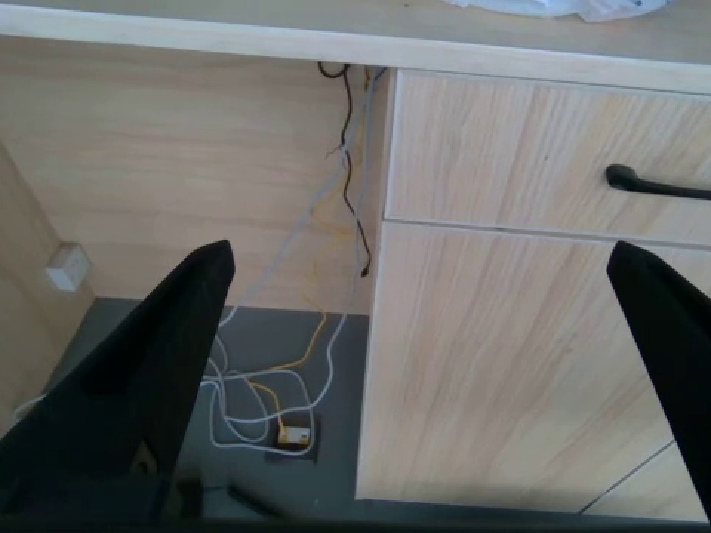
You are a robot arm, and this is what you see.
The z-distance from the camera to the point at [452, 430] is 69.0cm.
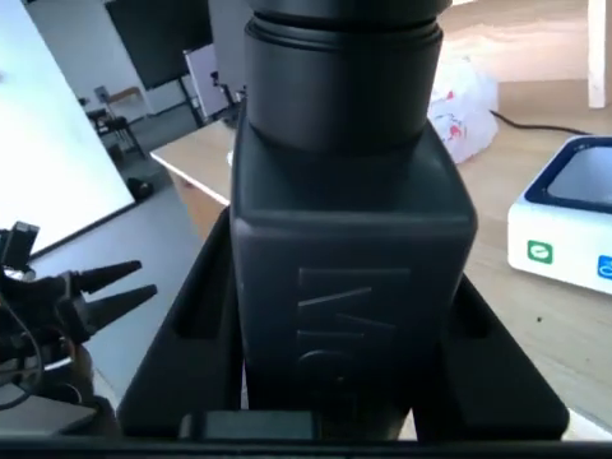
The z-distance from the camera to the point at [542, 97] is 61.7cm.
